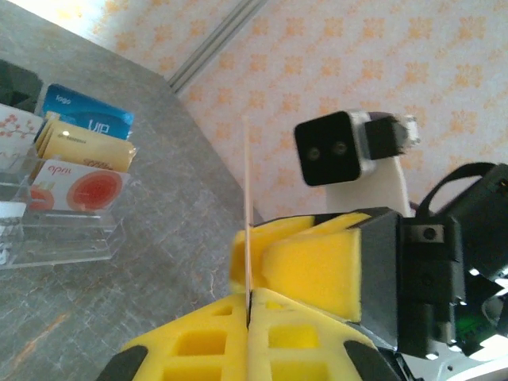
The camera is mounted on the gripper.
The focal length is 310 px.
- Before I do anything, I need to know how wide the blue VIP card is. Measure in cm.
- 2.9 centimeters
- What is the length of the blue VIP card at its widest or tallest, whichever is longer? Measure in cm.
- 8.5 centimeters
